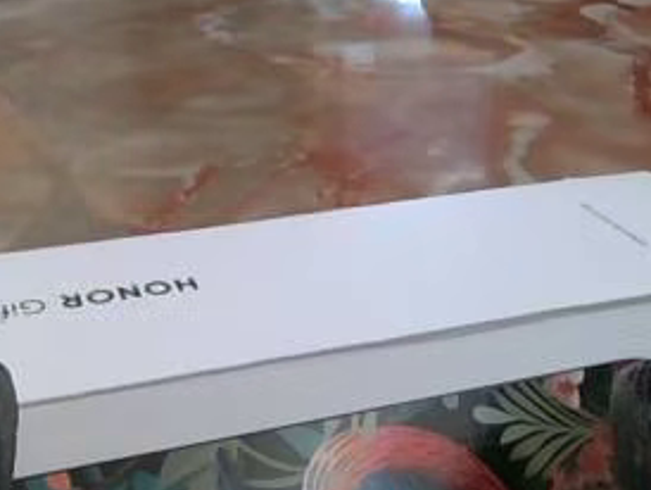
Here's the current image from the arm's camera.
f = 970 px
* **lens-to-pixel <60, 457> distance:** 15 centimetres.
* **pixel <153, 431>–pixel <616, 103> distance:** 31 centimetres.
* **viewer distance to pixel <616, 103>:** 42 centimetres.
